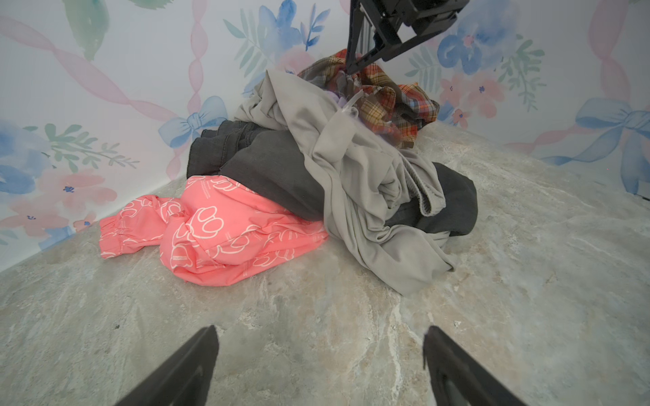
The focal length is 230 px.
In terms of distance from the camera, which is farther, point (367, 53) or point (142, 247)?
point (142, 247)

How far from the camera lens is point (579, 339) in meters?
0.252

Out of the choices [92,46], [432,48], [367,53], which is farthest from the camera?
[432,48]

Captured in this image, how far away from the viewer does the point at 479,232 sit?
0.346 metres

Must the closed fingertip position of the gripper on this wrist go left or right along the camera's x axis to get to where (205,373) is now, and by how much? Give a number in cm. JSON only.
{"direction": "left", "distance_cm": 4.2}

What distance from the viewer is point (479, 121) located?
0.550 metres

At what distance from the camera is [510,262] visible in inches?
12.29

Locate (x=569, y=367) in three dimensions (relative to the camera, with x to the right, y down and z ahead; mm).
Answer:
(261, 156, 237)

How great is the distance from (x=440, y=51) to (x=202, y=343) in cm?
68.4

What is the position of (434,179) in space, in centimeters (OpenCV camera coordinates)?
(16.4, -3.7, 32.6)

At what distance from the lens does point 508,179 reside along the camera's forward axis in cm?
40.9

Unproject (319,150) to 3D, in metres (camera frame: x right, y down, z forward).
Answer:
(-0.001, -0.069, 0.293)

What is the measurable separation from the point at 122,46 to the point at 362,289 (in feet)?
1.667

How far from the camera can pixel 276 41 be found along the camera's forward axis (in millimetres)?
514

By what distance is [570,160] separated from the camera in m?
0.460

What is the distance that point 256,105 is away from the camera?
0.445 m

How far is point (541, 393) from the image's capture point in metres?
0.226

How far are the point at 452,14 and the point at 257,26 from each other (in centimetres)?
39.6

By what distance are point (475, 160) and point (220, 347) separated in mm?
521

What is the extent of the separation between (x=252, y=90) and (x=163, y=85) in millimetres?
179

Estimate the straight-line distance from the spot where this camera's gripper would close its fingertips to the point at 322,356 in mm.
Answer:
200

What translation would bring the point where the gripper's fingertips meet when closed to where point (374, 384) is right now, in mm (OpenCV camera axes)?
(59, 125, 147)

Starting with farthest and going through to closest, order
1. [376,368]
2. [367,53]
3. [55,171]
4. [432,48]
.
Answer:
[432,48] → [55,171] → [367,53] → [376,368]

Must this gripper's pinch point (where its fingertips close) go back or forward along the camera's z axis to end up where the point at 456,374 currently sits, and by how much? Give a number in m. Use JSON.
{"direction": "back", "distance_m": 0.022}

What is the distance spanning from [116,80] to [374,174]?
17.35 inches

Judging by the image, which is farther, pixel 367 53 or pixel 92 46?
pixel 92 46
